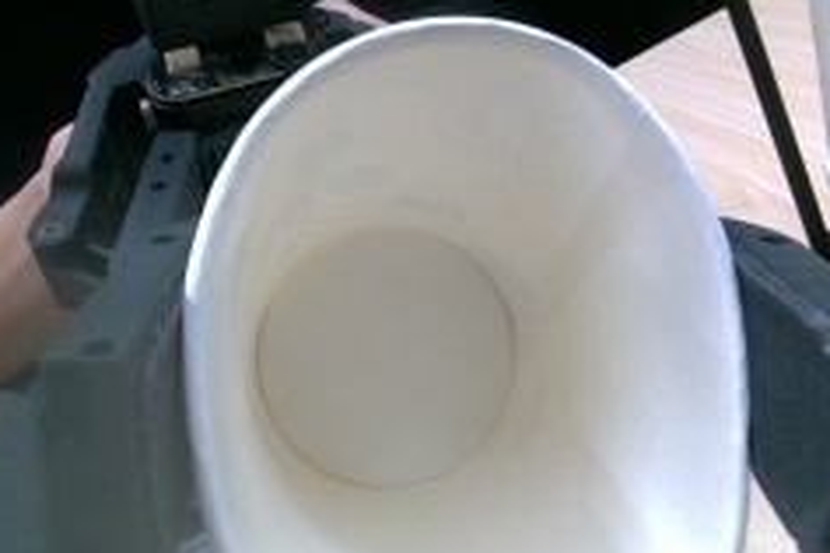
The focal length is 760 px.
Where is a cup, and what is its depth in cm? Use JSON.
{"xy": [443, 327], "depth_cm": 14.5}
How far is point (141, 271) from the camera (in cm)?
8.7
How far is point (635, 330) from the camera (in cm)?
10.1
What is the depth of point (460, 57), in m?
0.09
